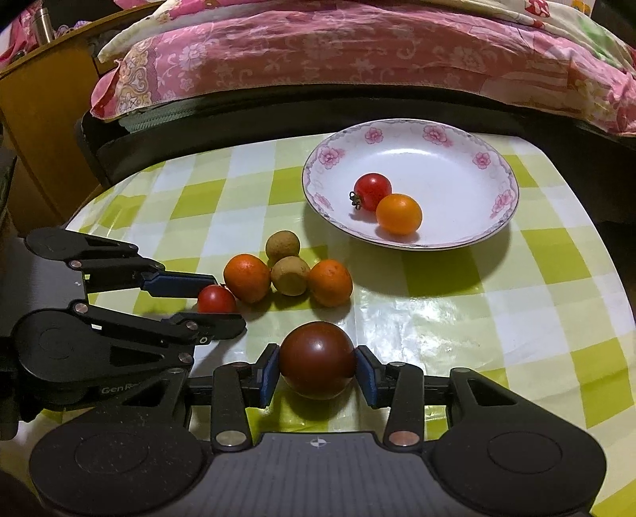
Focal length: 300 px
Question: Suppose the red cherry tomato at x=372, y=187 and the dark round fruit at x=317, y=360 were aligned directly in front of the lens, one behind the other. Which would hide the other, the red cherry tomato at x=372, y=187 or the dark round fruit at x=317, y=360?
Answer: the dark round fruit

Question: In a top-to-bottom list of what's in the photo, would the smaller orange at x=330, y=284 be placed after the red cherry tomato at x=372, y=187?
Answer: yes

